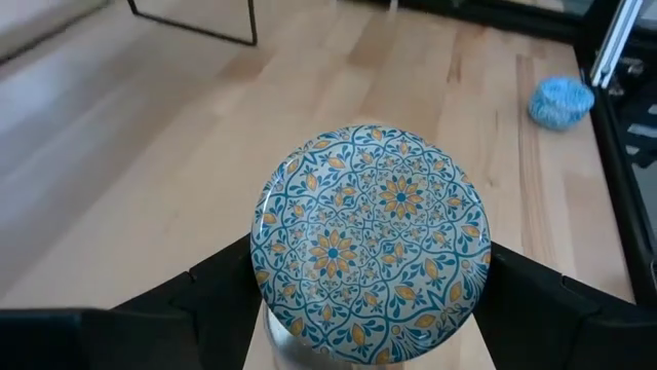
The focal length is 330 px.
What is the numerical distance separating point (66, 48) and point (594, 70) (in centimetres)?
72.8

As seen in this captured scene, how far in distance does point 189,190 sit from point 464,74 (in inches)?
15.29

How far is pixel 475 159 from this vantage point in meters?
0.364

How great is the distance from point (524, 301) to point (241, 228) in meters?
0.248

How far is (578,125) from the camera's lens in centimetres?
41.4

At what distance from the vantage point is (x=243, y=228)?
0.953ft

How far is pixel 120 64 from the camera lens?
41.9 cm

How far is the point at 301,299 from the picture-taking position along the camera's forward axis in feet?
0.265

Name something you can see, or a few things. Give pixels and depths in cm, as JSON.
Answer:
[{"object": "round lid", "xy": [372, 242], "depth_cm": 8.3}]

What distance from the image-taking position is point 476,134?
15.30 inches

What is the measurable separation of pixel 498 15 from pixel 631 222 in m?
0.395

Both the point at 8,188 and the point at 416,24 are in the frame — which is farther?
the point at 416,24

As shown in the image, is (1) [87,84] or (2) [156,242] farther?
(1) [87,84]

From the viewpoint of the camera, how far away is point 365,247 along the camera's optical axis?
0.272 feet

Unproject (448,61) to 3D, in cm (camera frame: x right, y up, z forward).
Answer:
(17.0, 18.5, 48.1)

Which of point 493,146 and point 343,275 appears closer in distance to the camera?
point 343,275

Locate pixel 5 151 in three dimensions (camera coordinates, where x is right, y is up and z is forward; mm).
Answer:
(-318, 36, 322)

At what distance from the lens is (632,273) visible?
0.960ft
